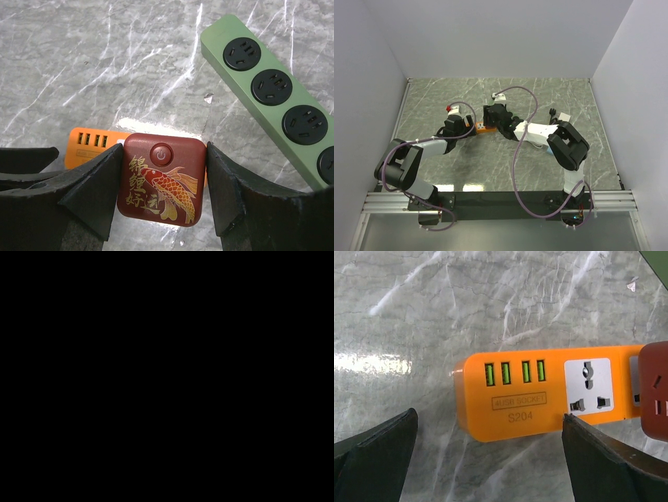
distance camera to the surface at 633,445: 214mm.
the orange power strip at 542,392 ↔ the surface at 515,469 distance: 61mm.
the surface at 515,469 camera depth: 181mm.
